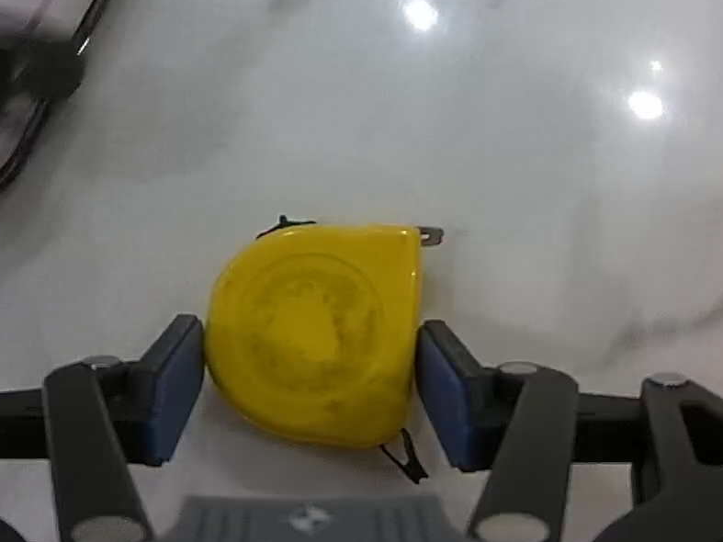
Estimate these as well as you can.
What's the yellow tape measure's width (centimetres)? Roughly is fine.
approximately 4 cm
